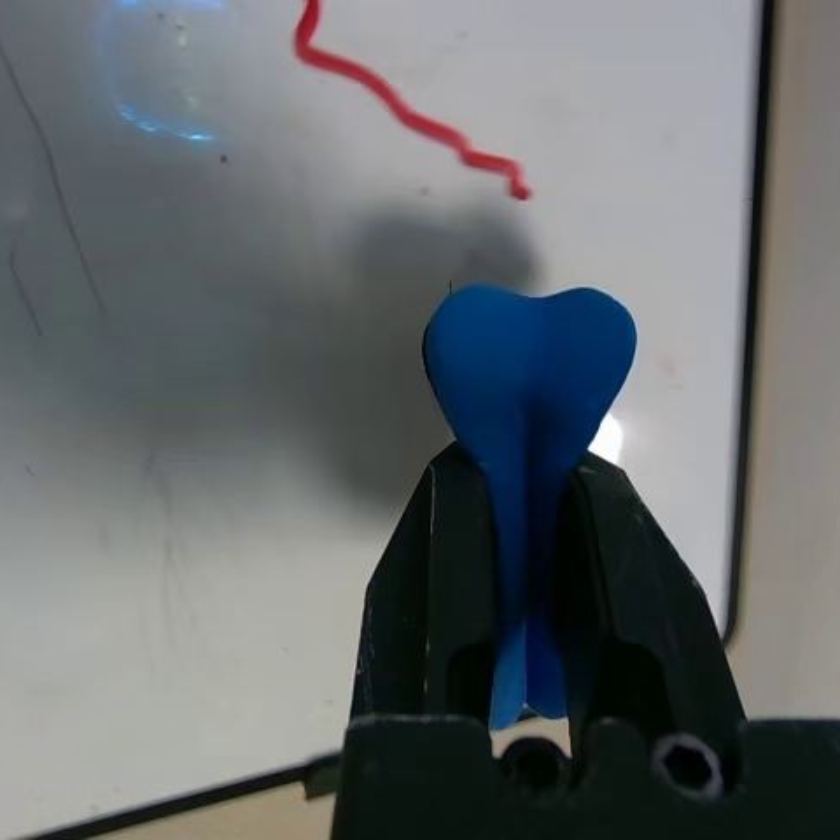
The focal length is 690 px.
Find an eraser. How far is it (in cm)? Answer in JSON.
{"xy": [529, 377], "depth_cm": 10.8}
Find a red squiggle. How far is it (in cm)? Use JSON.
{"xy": [405, 114], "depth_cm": 12.3}
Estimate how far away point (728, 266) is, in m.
0.146
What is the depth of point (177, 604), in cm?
13.8
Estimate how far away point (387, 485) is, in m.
0.142
